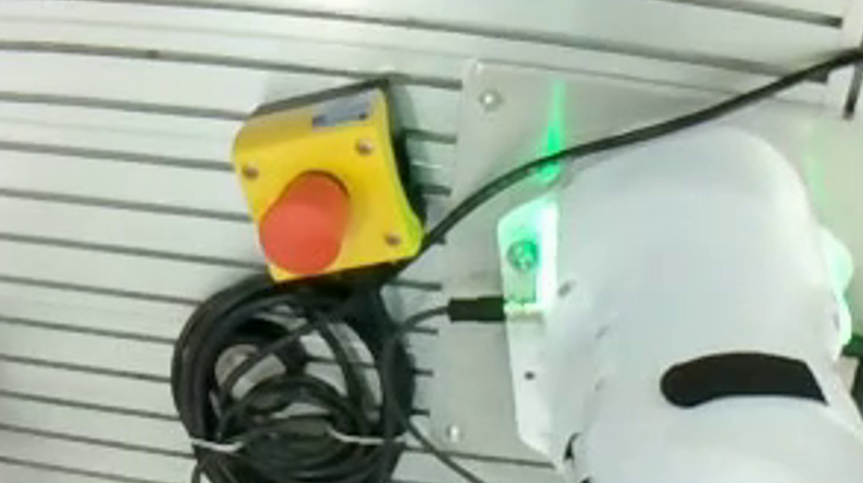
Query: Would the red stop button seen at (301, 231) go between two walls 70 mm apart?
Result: Yep.
